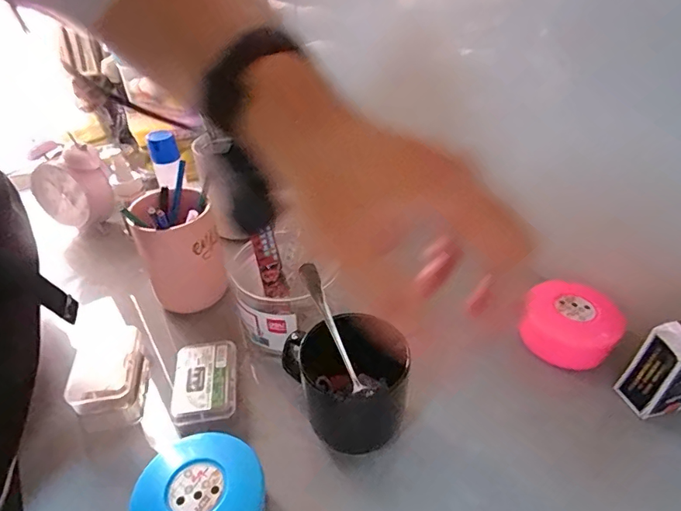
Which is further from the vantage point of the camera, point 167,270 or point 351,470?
point 167,270

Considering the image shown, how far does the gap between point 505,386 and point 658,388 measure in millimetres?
131

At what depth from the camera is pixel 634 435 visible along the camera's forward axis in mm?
419

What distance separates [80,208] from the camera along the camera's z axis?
0.649 meters

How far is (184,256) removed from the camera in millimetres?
498

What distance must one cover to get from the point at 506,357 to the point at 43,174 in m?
0.652

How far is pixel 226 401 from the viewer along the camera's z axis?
0.414m

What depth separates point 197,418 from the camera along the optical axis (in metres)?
0.408

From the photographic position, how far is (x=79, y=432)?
42.0 centimetres

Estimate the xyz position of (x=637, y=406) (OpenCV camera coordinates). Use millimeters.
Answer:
(282, 143, 427)

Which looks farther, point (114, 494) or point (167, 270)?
point (167, 270)

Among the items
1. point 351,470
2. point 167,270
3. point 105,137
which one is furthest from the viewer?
point 105,137

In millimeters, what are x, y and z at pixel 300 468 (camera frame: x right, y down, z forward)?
(-35, 187, 395)

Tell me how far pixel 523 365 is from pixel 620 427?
10.0 centimetres

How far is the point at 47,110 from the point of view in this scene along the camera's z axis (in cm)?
91.5

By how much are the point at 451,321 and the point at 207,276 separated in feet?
0.918

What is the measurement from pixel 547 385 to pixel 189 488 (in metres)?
0.352

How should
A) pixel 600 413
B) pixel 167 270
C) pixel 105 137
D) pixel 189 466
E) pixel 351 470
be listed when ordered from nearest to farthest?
pixel 189 466 → pixel 351 470 → pixel 600 413 → pixel 167 270 → pixel 105 137

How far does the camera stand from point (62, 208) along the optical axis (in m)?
0.655

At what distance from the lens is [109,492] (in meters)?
0.384

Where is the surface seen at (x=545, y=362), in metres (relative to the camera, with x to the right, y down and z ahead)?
(0.220, 0.114, 0.481)

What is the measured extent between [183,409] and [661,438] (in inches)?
17.41
